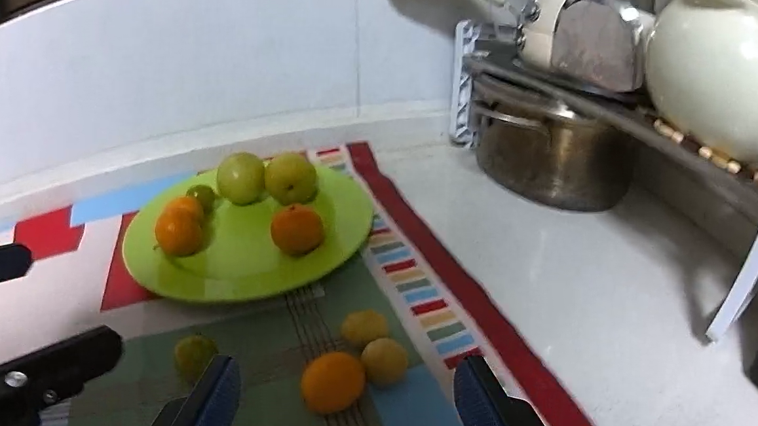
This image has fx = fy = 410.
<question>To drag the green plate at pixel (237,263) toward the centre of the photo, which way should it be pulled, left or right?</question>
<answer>Right</answer>
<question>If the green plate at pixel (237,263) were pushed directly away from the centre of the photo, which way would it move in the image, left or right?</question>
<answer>Left</answer>
